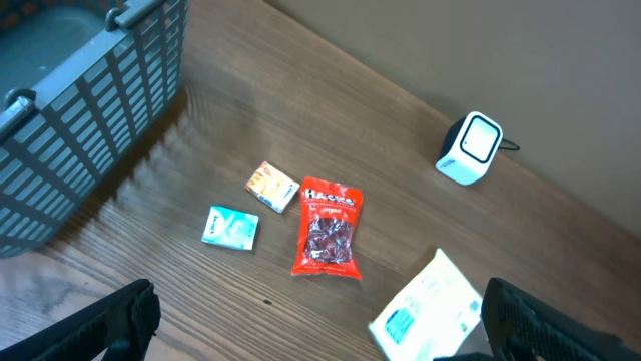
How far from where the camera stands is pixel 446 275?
57.6 centimetres

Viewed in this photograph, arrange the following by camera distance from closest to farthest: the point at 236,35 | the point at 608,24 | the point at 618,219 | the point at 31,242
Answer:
the point at 31,242 < the point at 608,24 < the point at 236,35 < the point at 618,219

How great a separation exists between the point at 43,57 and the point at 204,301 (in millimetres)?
436

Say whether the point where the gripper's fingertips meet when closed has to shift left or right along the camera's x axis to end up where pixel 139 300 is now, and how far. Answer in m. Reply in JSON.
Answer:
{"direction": "left", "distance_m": 0.048}

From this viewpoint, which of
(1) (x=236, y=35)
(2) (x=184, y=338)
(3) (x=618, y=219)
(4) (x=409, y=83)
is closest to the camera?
(2) (x=184, y=338)

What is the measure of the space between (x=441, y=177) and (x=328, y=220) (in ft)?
0.943

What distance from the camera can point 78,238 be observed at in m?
0.440

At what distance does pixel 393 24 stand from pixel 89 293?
0.658m

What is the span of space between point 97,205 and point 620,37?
0.810 meters

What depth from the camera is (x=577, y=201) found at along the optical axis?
2.568 ft

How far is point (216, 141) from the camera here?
0.546 meters

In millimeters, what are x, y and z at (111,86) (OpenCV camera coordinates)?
(-197, -89, 304)

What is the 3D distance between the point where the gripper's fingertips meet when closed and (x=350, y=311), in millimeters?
468

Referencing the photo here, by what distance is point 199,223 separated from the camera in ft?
1.627

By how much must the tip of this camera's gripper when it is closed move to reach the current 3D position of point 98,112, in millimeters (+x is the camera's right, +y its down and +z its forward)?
(-222, -102, 228)

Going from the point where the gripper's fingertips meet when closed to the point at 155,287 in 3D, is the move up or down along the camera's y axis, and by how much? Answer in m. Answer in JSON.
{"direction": "down", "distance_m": 0.114}

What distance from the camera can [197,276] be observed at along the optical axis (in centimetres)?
47.2

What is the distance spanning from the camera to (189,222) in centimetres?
49.2

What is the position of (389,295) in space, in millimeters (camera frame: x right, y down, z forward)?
(117, 195, 555)

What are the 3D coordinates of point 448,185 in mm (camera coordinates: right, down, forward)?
(264, 8, 672)

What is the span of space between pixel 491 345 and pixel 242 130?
0.528 meters

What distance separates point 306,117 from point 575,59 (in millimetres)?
466

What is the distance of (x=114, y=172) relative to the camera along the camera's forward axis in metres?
0.481

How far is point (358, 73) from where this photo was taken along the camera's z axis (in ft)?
2.278

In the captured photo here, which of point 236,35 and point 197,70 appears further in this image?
point 236,35

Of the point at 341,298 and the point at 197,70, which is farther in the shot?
the point at 197,70
